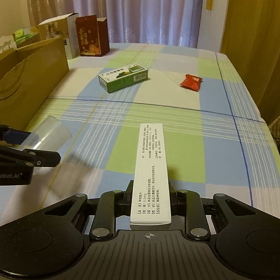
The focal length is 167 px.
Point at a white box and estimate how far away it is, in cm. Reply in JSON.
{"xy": [151, 168], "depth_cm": 11.2}
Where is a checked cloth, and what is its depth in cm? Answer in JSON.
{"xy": [172, 96], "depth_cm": 36.9}
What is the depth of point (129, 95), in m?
0.370
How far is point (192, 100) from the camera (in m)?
0.361
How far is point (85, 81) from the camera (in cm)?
41.8
